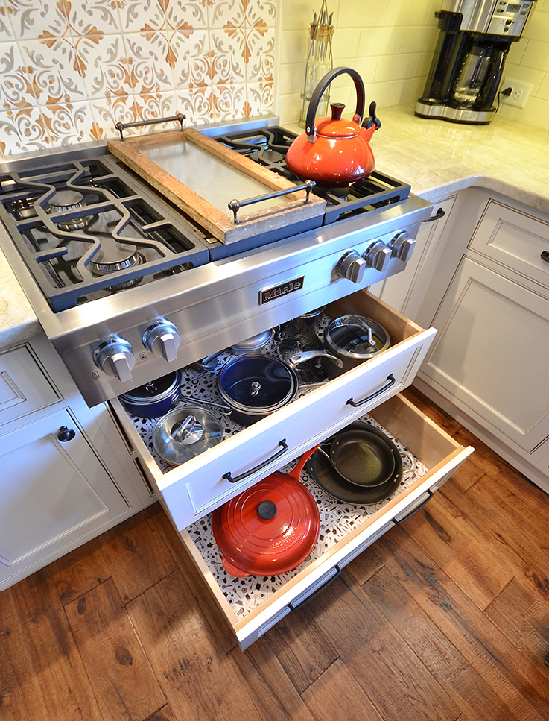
Side to side, the width of the red pot lid at (267, 527) is about 0.3 meters.
The distance from the camera to the stainless steel pot at (346, 344) is 1.3 meters.
Along its longest axis, the red tea kettle measures 0.3 meters.
